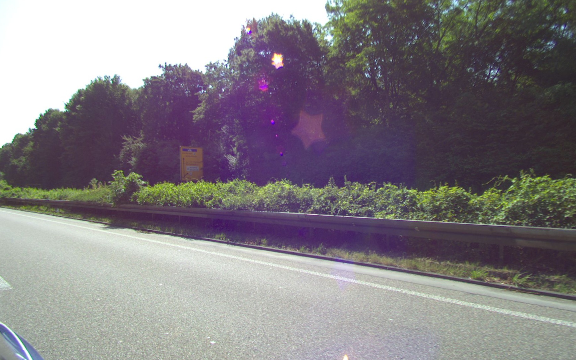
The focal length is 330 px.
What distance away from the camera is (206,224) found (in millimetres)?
11118

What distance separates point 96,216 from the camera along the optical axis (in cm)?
1671

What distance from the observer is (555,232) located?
476 centimetres

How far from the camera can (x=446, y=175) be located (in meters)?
21.6

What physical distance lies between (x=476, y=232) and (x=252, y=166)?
102 ft

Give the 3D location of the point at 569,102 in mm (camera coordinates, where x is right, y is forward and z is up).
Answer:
(15745, 18622, 4191)

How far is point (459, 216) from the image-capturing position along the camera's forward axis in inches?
240

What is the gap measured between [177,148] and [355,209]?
4399 cm

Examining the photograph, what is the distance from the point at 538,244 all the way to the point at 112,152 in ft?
212

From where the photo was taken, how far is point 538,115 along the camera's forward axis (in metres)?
19.4

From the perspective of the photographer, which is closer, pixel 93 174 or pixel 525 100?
pixel 525 100

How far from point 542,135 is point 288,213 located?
18.9 m

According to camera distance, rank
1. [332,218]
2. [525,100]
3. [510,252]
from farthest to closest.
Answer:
[525,100]
[332,218]
[510,252]

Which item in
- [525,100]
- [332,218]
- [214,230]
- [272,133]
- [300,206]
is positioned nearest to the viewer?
[332,218]

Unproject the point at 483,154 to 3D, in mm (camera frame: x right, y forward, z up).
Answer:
(12064, 20536, 1551)

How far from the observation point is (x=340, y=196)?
26.8 ft

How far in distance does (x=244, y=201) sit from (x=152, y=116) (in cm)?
5180

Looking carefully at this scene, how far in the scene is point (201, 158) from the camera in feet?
135

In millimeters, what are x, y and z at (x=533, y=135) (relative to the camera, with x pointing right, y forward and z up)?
(13779, 18719, 2415)

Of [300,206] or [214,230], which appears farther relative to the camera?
[214,230]

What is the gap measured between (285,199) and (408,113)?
2282 cm

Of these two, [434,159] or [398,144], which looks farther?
[398,144]

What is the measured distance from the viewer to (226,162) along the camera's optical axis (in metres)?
39.7
